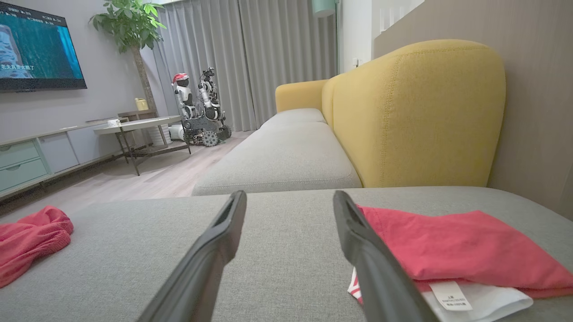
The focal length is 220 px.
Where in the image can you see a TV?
[36, 49]

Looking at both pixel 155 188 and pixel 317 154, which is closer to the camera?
pixel 317 154

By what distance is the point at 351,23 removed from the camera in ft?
7.305

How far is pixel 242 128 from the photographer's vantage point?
3819mm

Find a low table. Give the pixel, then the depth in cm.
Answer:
(134, 128), 196.7 cm

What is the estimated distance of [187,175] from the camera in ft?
6.128

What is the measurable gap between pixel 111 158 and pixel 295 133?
2.618 meters

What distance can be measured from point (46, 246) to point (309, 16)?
149.37 inches

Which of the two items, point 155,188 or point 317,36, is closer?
point 155,188

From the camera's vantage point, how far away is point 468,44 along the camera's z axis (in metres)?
0.494

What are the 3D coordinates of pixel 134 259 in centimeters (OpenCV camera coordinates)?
(-23.2, 12.2, 33.0)

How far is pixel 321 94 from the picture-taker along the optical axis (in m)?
2.639

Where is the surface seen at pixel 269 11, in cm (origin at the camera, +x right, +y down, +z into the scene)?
(-27.1, -246.4, 317.6)

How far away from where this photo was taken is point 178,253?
330 mm

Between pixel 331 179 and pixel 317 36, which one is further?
pixel 317 36

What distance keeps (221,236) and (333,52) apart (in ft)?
12.436

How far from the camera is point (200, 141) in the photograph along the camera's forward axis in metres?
2.981

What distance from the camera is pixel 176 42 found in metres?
3.451

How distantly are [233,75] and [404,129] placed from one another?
3559mm
